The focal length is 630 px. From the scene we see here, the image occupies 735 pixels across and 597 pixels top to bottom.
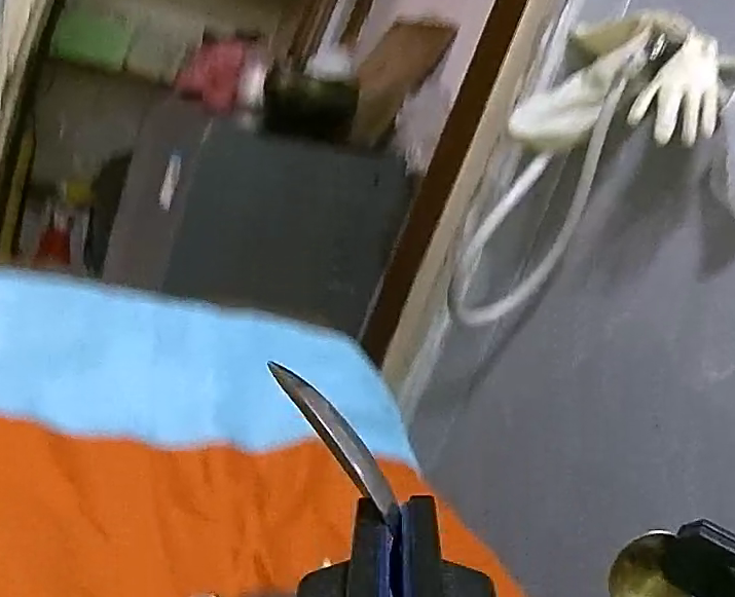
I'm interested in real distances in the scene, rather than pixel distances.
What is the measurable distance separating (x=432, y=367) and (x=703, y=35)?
70.0cm

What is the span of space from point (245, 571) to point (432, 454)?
89.4 cm

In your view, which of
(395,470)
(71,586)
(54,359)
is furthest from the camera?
(395,470)

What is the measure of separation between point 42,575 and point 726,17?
1.004 meters

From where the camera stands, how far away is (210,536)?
27.4 cm

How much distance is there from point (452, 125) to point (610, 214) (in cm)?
30.9

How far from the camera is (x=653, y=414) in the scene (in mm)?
773

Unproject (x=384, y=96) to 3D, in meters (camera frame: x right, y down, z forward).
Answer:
(0.039, -0.477, 1.433)

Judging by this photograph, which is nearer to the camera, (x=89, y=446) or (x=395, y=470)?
(x=89, y=446)

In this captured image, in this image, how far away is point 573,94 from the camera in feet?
2.800

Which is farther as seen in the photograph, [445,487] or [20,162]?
[20,162]

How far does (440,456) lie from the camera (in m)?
1.118

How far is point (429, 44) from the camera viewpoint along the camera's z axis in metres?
1.420

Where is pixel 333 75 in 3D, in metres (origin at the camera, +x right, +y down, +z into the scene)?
(-0.076, -0.493, 1.333)

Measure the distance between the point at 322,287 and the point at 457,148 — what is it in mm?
472

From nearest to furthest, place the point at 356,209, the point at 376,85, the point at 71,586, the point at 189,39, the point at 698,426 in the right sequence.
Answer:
the point at 71,586, the point at 698,426, the point at 356,209, the point at 376,85, the point at 189,39

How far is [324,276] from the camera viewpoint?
1346 mm

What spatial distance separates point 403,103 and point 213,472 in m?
1.091

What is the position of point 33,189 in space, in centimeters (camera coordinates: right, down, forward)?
(-102.5, -35.3, 173.4)

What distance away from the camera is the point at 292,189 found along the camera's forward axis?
4.037 feet

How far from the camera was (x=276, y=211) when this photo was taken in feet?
4.033

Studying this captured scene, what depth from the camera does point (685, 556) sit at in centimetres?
15.6
